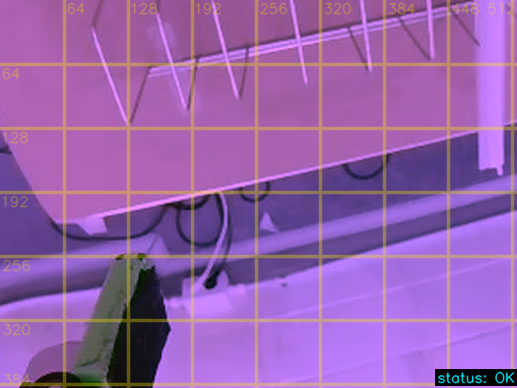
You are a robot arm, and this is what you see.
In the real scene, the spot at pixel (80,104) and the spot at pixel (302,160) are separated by 18 centimetres, point to point.
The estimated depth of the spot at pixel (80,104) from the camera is 49 centimetres.
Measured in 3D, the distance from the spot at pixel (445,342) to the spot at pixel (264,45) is 130 centimetres.
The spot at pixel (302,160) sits 52 centimetres from the camera.
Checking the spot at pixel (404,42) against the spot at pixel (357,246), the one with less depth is the spot at pixel (404,42).
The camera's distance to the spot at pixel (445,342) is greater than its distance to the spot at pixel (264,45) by 111 centimetres.
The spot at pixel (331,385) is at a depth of 159 centimetres.
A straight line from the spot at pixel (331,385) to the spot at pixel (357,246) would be 44 centimetres long.
